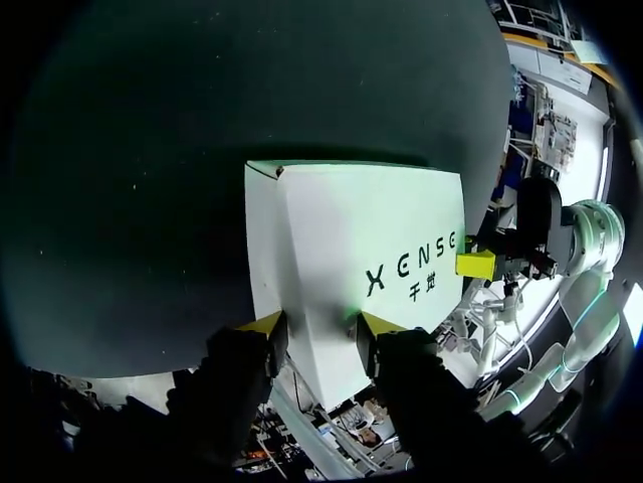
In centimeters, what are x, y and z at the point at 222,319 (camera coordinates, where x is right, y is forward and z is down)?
(-8.3, 15.2, 6.9)

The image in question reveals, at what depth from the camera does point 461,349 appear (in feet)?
4.148

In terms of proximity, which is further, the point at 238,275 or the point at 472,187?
the point at 472,187

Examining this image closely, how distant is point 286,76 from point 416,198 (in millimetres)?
112

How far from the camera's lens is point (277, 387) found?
0.773 metres

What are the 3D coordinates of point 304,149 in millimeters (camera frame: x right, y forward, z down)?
(-12, 127, -55)

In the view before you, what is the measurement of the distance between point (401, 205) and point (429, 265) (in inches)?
2.34

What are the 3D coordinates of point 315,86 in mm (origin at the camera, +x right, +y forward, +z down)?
(-5, 108, -93)

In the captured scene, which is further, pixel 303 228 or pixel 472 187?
pixel 472 187

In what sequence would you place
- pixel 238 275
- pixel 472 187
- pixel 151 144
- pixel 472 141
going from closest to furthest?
1. pixel 151 144
2. pixel 238 275
3. pixel 472 141
4. pixel 472 187

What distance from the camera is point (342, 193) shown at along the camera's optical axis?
9.4 centimetres

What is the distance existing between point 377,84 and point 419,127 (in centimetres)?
7.1

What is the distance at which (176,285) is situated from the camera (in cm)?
11.6

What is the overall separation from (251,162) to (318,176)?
0.139 feet

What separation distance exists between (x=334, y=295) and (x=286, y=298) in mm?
24

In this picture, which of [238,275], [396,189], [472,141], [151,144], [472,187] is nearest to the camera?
[151,144]

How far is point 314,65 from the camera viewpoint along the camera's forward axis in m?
0.100

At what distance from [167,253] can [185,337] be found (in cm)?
8.5

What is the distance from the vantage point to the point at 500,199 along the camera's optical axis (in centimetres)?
296.2

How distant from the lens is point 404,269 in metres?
0.128

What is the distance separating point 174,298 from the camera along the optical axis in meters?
0.119

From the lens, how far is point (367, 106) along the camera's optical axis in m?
0.134

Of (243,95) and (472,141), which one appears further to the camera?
(472,141)
